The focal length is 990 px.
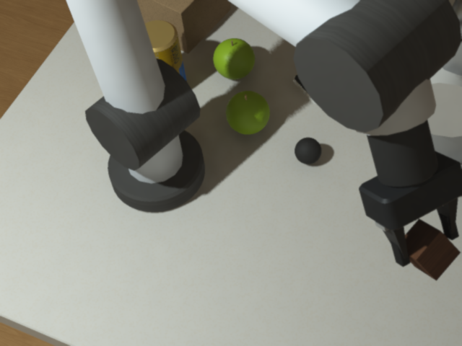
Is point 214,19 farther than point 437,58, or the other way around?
point 214,19

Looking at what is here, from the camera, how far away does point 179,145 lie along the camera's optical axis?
1427 millimetres

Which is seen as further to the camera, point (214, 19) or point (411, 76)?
point (214, 19)

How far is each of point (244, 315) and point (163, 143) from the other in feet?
0.842

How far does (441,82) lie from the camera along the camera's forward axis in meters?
1.237

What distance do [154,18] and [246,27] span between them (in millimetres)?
155

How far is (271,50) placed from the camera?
5.290 feet

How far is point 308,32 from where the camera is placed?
92.2 centimetres

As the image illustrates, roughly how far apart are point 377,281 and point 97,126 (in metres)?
0.436

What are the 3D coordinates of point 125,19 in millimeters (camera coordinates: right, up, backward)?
(-128, 187, -1206)

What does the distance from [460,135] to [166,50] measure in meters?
0.452

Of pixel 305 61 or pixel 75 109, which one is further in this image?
pixel 75 109

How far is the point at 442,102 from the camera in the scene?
1265 millimetres

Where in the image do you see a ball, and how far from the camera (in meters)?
(307, 151), 1.441 meters

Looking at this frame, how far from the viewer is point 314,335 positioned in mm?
1307

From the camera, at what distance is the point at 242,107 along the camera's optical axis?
4.821 feet

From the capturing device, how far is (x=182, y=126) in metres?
1.362

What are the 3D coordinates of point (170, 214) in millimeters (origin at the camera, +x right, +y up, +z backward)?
(-88, -60, -1441)
